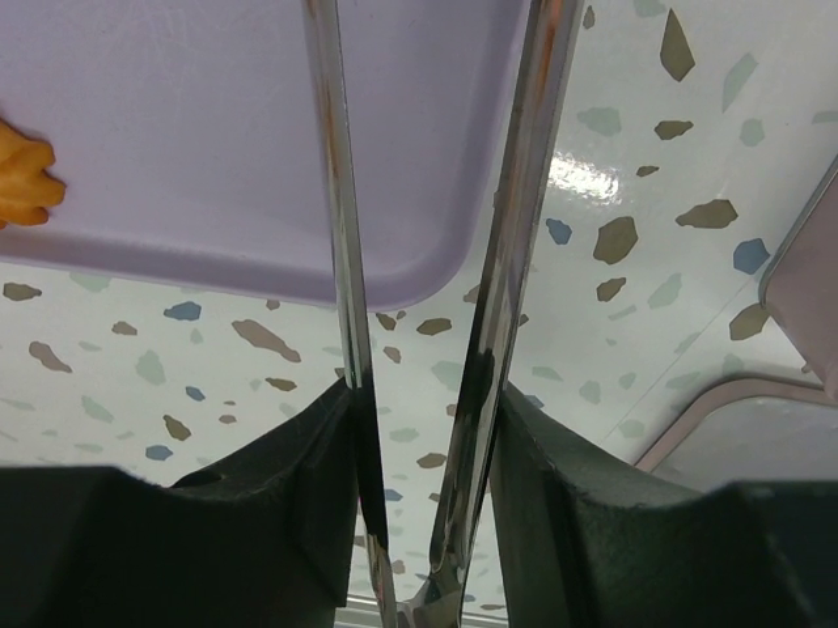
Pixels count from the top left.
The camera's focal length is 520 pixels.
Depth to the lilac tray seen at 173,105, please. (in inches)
5.8
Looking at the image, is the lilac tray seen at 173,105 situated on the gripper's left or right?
left
